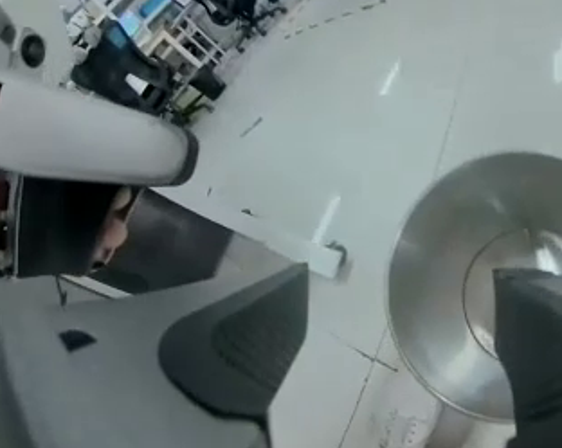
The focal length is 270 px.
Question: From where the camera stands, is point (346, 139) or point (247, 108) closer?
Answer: Point (346, 139) is the nearer one.

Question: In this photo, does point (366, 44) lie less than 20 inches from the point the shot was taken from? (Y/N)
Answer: N

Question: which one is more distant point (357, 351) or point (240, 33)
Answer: The more distant is point (240, 33).

